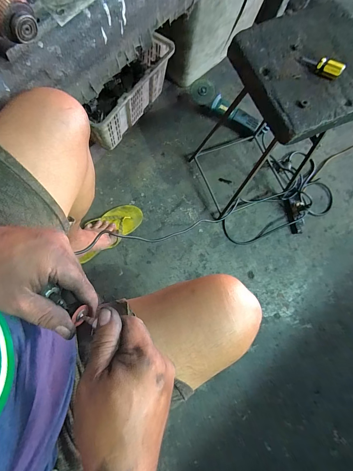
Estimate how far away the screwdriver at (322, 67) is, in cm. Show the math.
Opposite edges: (300, 58), (342, 73)
True size parallel to the image plane ≈ 8.3 cm
Size in the image = √((342 − 300)² + (73 − 58)²) = 45 px
Focal length ≈ 260 px
Distance from the camera = focal length × true size / size in the image = 260 × 8.3 / 45 = 48.0 cm
